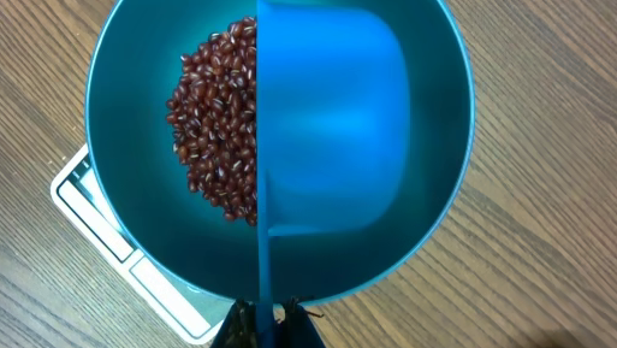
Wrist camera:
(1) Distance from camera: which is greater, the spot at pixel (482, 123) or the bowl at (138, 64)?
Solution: spot at pixel (482, 123)
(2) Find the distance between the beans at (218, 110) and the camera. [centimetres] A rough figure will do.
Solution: 21
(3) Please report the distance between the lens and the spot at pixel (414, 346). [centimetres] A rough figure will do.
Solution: 28
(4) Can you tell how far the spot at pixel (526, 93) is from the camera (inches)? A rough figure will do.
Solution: 11
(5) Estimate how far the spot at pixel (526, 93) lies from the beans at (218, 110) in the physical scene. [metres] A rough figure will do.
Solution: 0.21
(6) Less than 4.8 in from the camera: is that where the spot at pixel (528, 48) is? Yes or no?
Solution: No
